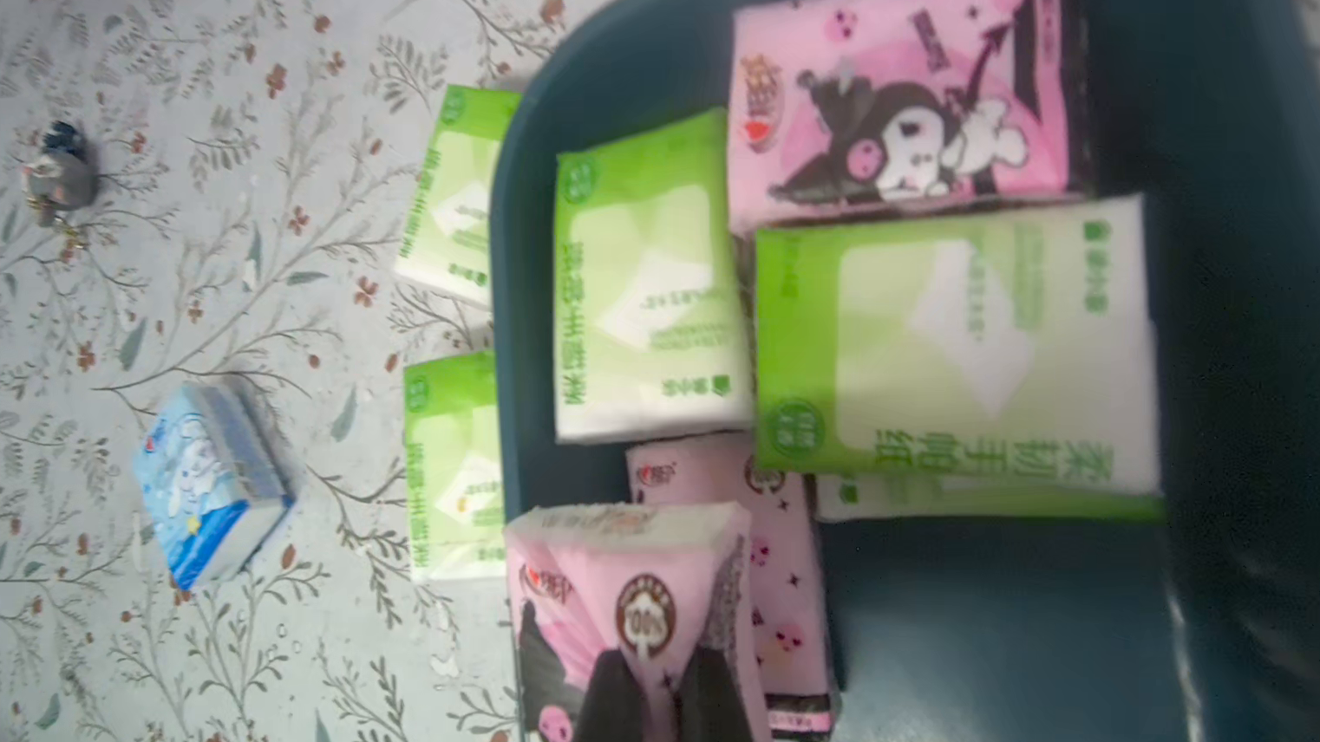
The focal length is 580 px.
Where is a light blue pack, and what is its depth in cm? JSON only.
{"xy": [213, 477], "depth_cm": 25.5}
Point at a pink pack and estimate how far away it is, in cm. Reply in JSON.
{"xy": [625, 568], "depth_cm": 10.1}
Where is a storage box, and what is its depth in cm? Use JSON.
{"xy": [1098, 702], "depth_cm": 14.4}
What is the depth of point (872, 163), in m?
0.123
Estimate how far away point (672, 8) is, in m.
0.143
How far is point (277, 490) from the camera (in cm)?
26.7
